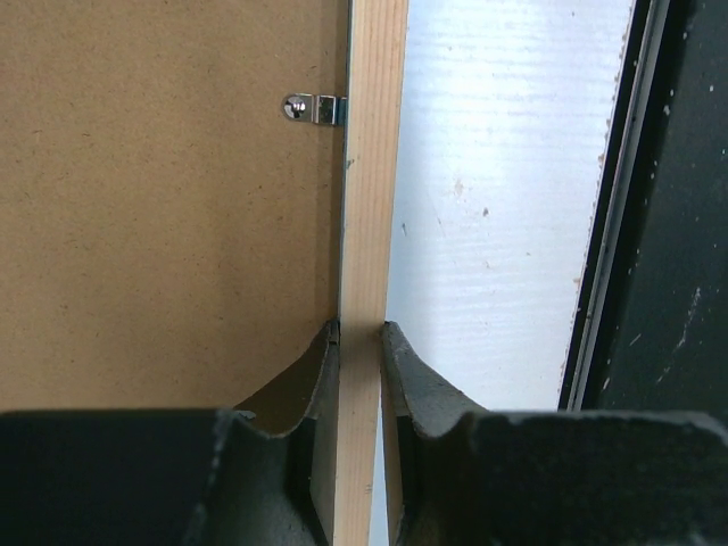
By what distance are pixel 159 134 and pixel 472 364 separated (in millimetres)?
129

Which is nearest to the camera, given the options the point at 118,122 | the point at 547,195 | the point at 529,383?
the point at 118,122

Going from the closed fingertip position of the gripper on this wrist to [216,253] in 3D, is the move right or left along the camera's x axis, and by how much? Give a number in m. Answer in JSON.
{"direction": "left", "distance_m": 0.044}

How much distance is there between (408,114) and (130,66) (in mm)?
76

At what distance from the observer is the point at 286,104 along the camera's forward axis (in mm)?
123

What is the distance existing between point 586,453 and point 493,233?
123mm

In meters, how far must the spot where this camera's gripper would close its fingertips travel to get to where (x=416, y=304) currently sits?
0.022

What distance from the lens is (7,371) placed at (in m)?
0.141

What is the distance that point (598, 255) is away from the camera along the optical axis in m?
0.157

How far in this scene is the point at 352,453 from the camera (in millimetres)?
154

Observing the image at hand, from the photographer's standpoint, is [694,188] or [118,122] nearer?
[118,122]

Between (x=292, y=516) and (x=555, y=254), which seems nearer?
(x=292, y=516)

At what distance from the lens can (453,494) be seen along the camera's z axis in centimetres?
4.2

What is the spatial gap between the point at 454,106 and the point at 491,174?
2.4 cm

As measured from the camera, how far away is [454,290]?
0.155 m

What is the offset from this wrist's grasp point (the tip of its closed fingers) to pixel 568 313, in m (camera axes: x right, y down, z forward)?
(0.076, -0.005, 0.015)

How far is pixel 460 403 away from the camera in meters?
0.082

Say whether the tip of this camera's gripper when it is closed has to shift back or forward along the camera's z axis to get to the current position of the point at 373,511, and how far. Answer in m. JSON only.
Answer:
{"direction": "forward", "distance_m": 0.039}

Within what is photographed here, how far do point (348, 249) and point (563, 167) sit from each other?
7.5cm

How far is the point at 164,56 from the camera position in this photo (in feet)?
0.376

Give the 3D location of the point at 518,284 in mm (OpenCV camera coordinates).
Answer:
(53, 2, 157)

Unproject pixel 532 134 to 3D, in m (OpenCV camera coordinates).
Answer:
(0.052, -0.045, 0.139)

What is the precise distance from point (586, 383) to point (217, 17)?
0.178 metres

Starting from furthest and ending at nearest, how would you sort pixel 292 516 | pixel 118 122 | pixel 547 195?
pixel 547 195 > pixel 118 122 > pixel 292 516

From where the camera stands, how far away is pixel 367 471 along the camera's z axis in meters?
0.158

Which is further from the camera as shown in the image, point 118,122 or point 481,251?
point 481,251

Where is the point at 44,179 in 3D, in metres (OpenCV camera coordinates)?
(-0.089, -0.028, 0.122)
